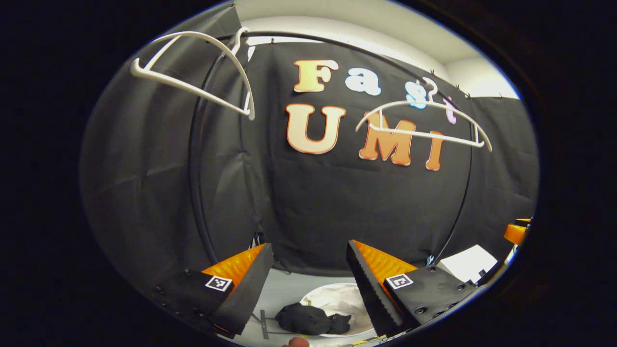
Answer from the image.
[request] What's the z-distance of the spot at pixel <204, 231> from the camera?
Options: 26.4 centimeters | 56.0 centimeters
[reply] 56.0 centimeters
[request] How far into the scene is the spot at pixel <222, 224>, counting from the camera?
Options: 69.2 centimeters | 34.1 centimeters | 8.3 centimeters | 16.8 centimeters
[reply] 69.2 centimeters
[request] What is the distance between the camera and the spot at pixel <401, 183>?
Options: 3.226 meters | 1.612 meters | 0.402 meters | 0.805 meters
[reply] 0.805 meters
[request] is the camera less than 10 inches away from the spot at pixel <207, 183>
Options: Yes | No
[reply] No
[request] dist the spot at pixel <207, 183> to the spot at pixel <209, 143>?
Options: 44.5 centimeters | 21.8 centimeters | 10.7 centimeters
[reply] 21.8 centimeters
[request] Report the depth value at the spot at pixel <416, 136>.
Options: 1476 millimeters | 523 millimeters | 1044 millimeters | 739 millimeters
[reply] 739 millimeters
